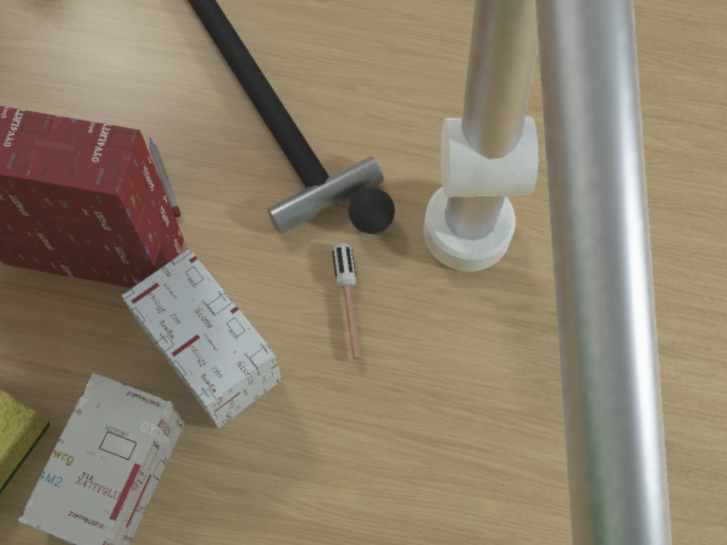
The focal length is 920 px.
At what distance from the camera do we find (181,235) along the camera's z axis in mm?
839

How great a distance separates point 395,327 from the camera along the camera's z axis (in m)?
0.823

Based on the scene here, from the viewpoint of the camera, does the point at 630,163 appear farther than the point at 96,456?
No

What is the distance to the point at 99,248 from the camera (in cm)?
75.5

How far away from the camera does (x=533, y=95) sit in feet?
3.016

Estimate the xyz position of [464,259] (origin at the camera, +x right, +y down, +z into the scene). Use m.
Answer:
(0.089, -0.012, 0.816)

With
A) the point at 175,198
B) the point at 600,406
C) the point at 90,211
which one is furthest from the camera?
the point at 175,198

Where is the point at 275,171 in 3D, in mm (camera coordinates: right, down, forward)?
(-85, -97, 883)

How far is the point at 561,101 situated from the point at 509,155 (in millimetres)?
254

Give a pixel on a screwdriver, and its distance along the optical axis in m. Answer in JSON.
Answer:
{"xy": [347, 282], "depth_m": 0.823}

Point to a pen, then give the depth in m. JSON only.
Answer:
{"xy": [164, 178], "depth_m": 0.870}

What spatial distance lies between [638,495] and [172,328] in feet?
1.389

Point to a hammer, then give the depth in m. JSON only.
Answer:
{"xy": [281, 126], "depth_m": 0.873}

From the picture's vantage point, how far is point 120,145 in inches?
26.28

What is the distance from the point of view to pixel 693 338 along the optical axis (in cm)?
82.3

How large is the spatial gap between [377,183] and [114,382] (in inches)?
12.00

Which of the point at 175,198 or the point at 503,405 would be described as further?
the point at 175,198

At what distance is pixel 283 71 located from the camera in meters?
0.927

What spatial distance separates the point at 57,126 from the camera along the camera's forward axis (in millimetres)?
673

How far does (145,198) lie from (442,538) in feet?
1.194

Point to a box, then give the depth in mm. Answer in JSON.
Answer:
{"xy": [204, 337], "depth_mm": 739}
